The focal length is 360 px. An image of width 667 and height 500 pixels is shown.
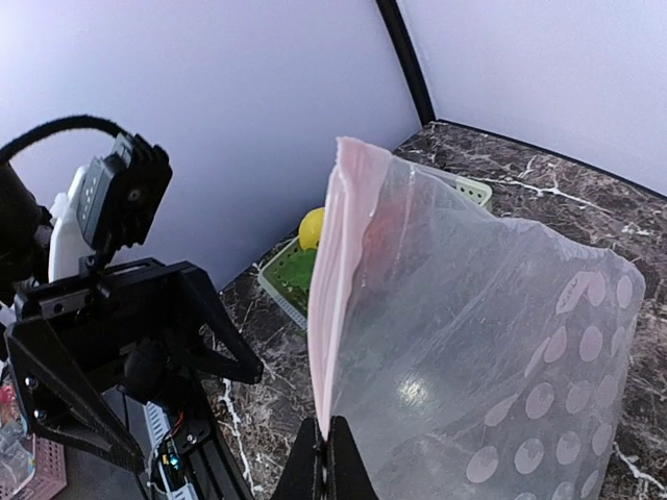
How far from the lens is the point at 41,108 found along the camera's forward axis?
39.9 cm

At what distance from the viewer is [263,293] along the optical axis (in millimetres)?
608

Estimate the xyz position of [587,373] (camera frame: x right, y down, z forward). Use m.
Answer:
(0.243, 0.113, 0.254)

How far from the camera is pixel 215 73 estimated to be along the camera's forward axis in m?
0.537

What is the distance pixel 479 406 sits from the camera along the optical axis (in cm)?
27.3

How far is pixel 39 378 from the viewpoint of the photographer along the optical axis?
0.110m

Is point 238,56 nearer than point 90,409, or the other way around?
point 90,409

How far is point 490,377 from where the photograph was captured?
0.282 m

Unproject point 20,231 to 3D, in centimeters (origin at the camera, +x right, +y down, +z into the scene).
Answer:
(-18.6, -1.2, 16.4)

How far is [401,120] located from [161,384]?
2.375 ft

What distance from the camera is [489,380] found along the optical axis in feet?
0.921

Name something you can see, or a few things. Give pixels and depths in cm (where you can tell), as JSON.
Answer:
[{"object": "lemon", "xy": [311, 227], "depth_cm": 47.6}, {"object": "mesh basket", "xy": [273, 279]}]

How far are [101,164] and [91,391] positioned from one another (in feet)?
0.311

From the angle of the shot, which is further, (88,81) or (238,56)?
(238,56)

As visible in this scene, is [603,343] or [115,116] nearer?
[603,343]

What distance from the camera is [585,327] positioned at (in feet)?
0.911

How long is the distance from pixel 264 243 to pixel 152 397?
14.81 inches

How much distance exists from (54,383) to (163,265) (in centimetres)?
11.1
